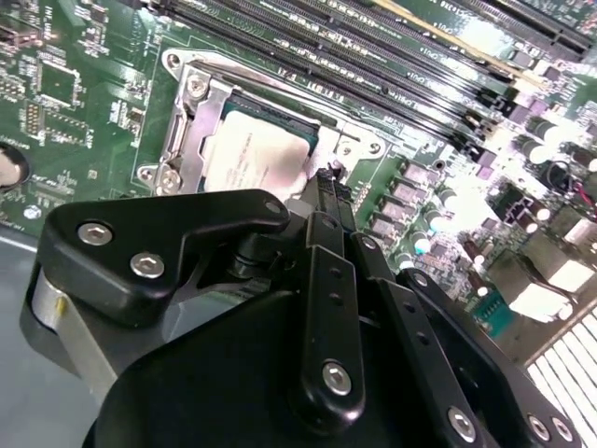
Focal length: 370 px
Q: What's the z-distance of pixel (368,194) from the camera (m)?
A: That's 0.181 m.
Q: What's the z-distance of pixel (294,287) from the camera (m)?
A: That's 0.093 m.
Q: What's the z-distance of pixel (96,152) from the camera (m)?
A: That's 0.175 m.
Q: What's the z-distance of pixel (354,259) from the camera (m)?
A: That's 0.114 m.
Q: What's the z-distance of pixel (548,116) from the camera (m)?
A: That's 0.158 m.
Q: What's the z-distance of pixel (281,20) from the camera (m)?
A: That's 0.141 m.
